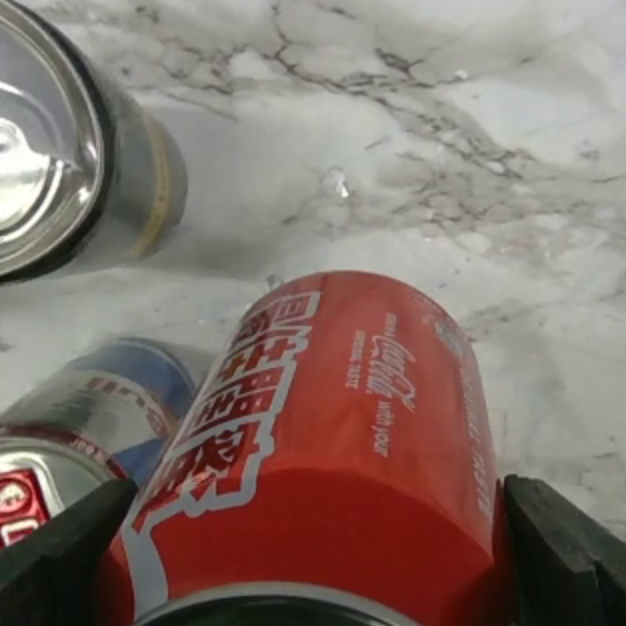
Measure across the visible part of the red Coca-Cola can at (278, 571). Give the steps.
Real size ≈ 5.7 cm
Endpoints: (101, 571), (513, 571)
Size in the image = 513 − 101 = 412 px
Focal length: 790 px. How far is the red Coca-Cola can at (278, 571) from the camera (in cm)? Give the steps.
Depth = focal length × real size / size in the image = 790 × 5.7 / 412 = 10.9 cm
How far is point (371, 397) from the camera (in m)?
0.126
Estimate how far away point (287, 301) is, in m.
0.169
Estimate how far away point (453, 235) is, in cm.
30.1
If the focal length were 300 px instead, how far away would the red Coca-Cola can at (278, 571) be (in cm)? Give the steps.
Depth = focal length × real size / size in the image = 300 × 5.7 / 412 = 4.2 cm
